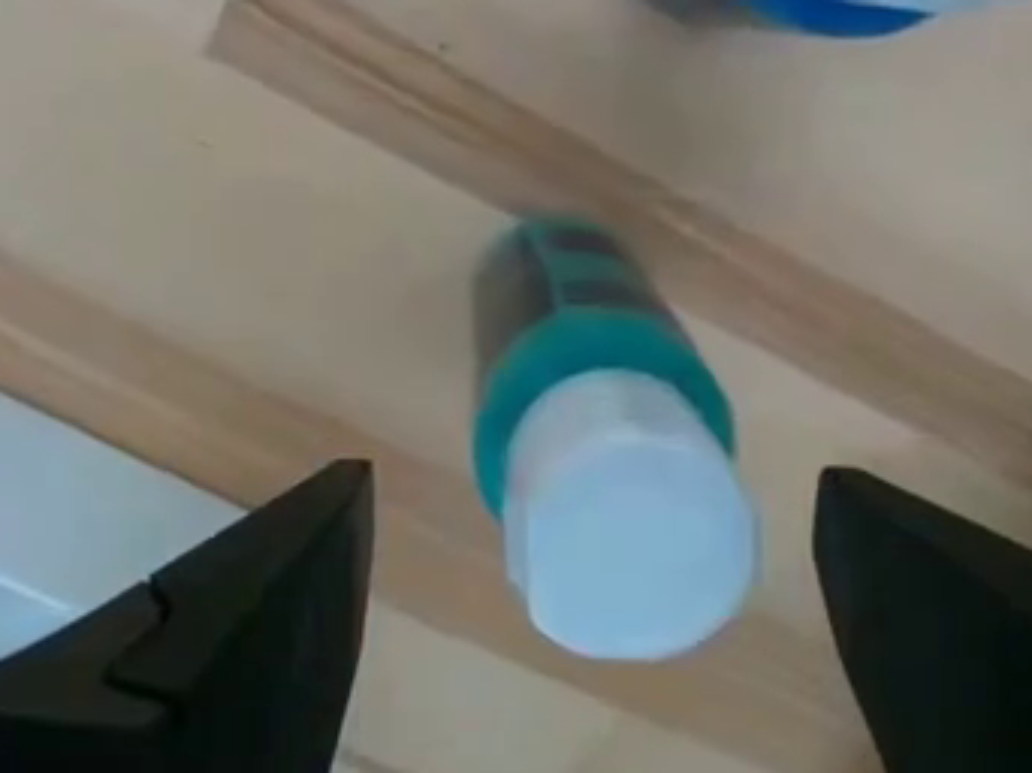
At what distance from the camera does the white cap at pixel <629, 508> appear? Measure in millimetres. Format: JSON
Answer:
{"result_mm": 101}
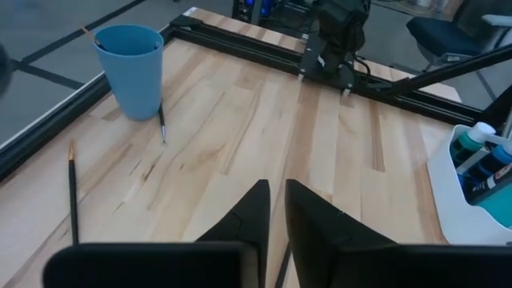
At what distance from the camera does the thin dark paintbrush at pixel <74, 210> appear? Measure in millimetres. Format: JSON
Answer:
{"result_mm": 298}
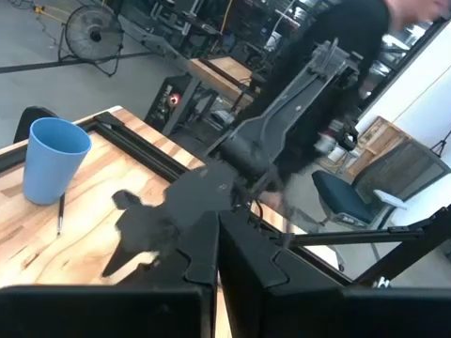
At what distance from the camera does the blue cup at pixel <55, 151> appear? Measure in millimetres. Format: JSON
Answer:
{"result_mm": 408}
